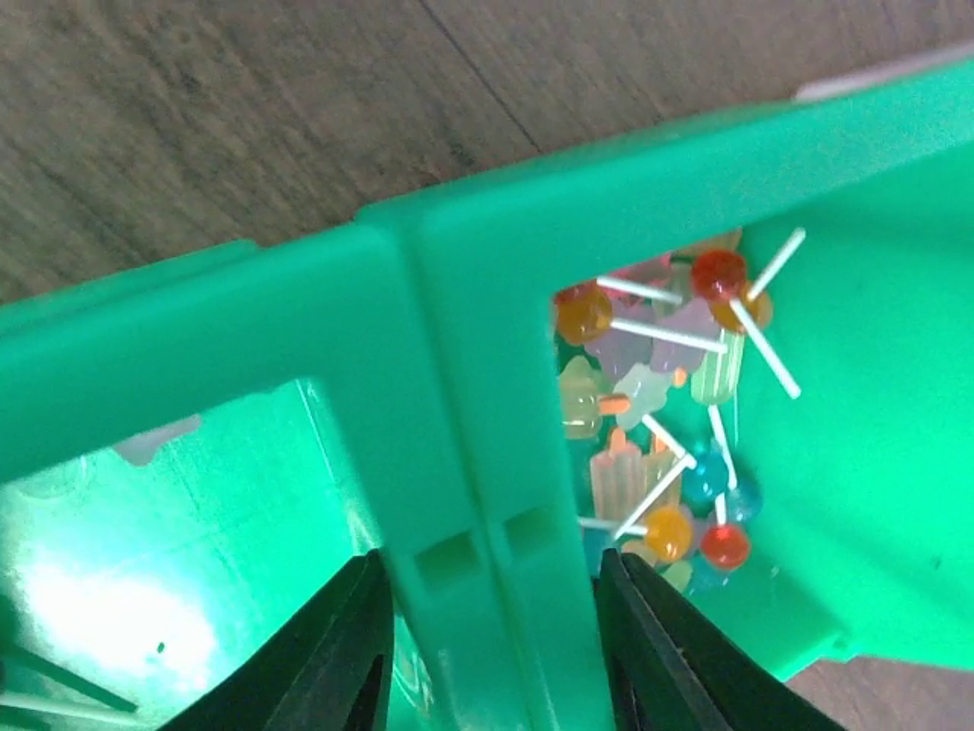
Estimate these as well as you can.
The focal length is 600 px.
How far above or below the gripper's pointing line is the green plastic tray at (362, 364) in the wrist camera image? Reply in plain English.
=> That's 1.8 inches up, gripper frame.
For alignment with the green plastic tray, would you move the gripper left or right? Reply in plain English.
=> Looks like left.
